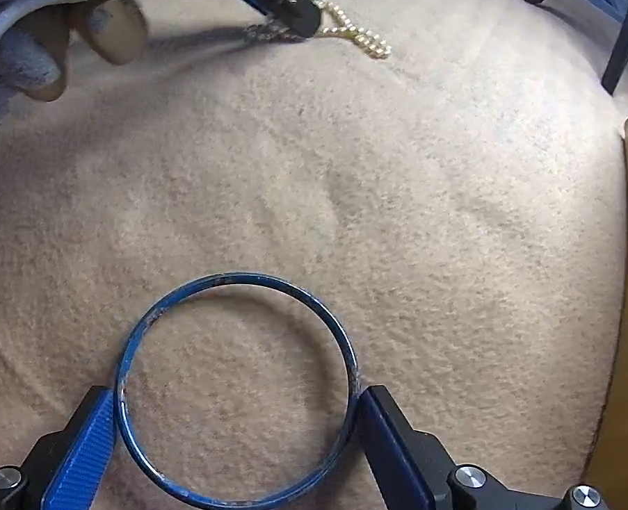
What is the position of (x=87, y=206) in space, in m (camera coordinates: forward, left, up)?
(0.139, 0.081, 0.019)

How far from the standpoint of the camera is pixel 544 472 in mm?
123

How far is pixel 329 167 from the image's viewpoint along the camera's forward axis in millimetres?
164

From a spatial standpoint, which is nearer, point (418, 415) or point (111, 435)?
point (111, 435)

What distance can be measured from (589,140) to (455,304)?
166mm

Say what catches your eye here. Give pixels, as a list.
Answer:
- blue bangle (137, 331)

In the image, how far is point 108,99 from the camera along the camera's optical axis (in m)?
0.17

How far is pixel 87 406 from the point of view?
0.09 meters

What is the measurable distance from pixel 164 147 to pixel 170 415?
0.10 metres

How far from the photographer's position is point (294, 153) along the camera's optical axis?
165 millimetres

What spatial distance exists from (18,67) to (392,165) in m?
0.14

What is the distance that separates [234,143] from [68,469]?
130 mm

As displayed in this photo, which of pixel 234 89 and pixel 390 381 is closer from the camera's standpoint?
pixel 390 381

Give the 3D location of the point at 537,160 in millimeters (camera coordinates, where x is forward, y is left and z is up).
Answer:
(193, -115, 48)

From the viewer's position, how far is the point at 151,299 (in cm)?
12.8

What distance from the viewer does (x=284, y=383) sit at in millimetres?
124

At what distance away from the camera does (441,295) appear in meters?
0.15
